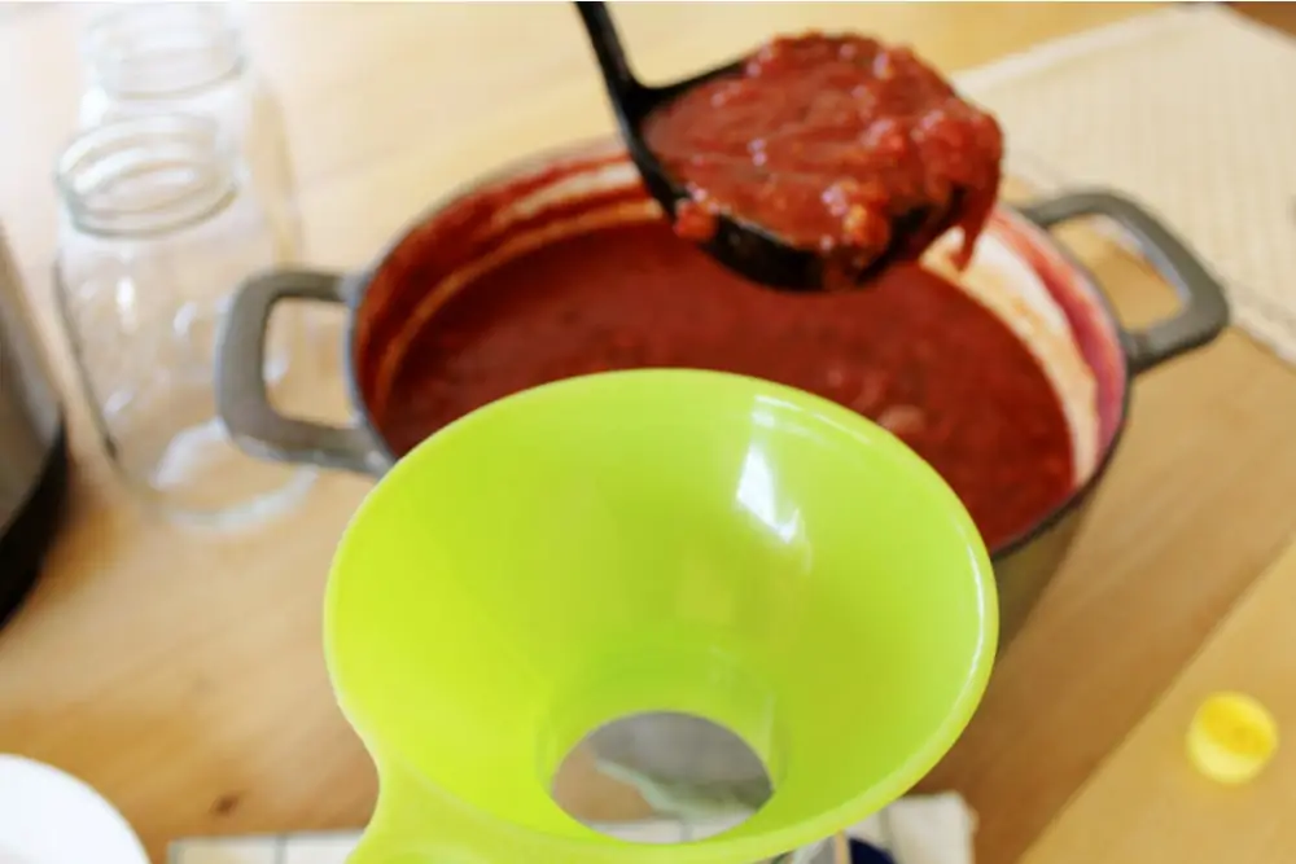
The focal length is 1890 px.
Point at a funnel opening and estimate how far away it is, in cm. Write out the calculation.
Position in the image: (664, 776)
Endpoints: (555, 773), (770, 776)
Apparent span = sqrt((770 - 555)^2 + (776 - 773)^2) = 215 px
Physical span ≈ 5.5 cm
Depth = focal length * physical span / apparent span = 1890 * 5.5 / 215 = 48.3 cm
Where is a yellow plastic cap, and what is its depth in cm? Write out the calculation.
Position in the image: (1231, 737)
Endpoints: (1208, 776), (1255, 700)
Apparent span = sqrt((1255 - 1208)^2 + (776 - 700)^2) = 89 px
Physical span ≈ 2.5 cm
Depth = focal length * physical span / apparent span = 1890 * 2.5 / 89 = 53.1 cm
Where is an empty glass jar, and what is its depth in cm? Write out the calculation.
Position in the image: (167, 308)
Endpoints: (132, 118), (206, 522)
Apparent span = sqrt((206 - 132)^2 + (522 - 118)^2) = 411 px
Physical span ≈ 14.3 cm
Depth = focal length * physical span / apparent span = 1890 * 14.3 / 411 = 65.8 cm
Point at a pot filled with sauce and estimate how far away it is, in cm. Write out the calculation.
Position in the image: (669, 305)
Endpoints: (233, 305), (1213, 336)
Apparent span = sqrt((1213 - 233)^2 + (336 - 305)^2) = 980 px
Physical span ≈ 31.5 cm
Depth = focal length * physical span / apparent span = 1890 * 31.5 / 980 = 60.8 cm
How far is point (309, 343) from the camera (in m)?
0.693
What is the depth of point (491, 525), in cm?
45.7
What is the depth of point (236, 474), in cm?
64.3
